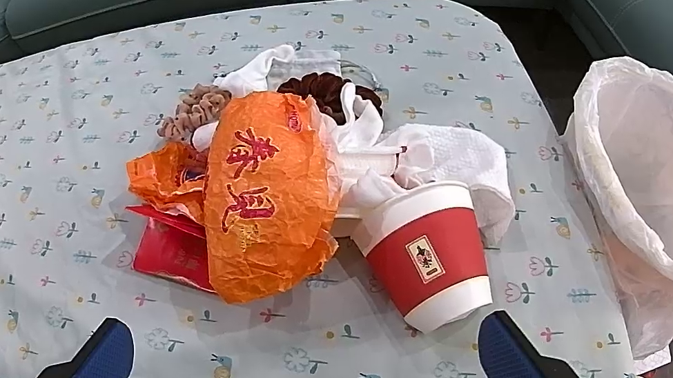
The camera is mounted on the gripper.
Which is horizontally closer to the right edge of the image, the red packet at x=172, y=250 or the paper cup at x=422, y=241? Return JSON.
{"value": "the paper cup"}

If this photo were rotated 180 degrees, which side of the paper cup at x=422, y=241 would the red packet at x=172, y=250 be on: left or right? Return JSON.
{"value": "right"}

